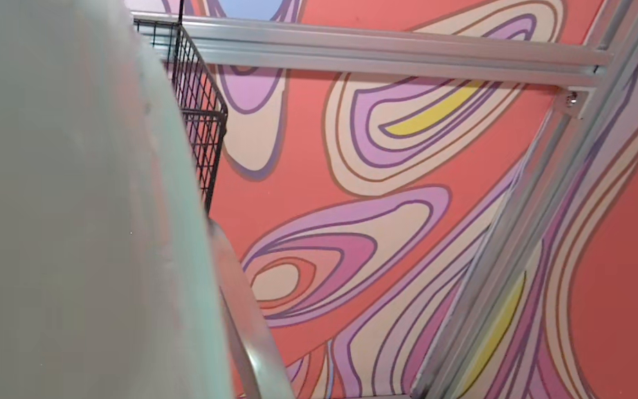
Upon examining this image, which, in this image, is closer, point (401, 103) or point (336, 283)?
point (401, 103)

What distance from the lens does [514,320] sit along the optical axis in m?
0.656

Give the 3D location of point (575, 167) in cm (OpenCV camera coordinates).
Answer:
(24.5, -3.1, 58.6)

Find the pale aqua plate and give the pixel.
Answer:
(64,280)

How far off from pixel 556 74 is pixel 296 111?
0.770ft

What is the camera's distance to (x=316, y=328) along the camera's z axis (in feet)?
2.071

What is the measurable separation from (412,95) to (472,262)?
0.801 ft

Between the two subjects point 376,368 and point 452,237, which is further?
point 376,368

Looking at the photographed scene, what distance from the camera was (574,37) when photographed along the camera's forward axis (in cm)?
54.6

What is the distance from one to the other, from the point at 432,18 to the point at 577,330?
34.0cm

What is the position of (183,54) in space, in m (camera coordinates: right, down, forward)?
(-0.103, -0.104, 0.340)

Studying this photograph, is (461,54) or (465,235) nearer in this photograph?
(461,54)

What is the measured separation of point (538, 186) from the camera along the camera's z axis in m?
0.592

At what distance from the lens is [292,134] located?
0.483 metres

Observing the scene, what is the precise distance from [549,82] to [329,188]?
0.214 metres

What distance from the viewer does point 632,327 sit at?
54.8 centimetres

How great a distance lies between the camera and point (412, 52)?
44.5cm

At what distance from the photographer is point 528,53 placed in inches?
19.42
